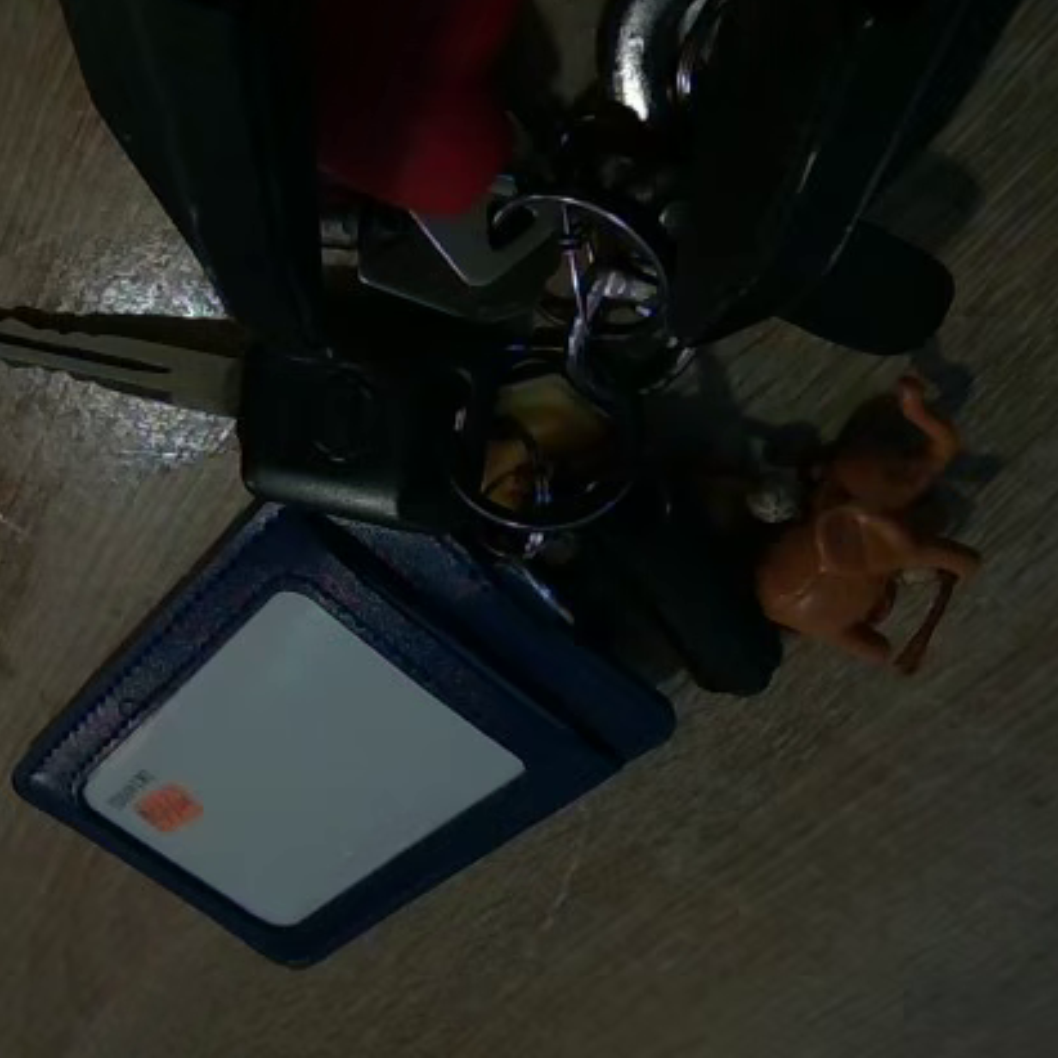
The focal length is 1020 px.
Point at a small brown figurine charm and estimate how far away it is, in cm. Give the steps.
Location: (835, 562)
Edges: (823, 640), (957, 433)
Span in the image = sqrt((957 - 823)^2 + (640 - 433)^2) = 247 px
Physical span: about 3.2 cm
Distance from the camera = focal length * physical span / span in the image = 1020 * 3.2 / 247 = 13.2 cm
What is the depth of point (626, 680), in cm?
14.8
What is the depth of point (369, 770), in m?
0.164
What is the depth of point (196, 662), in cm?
15.8
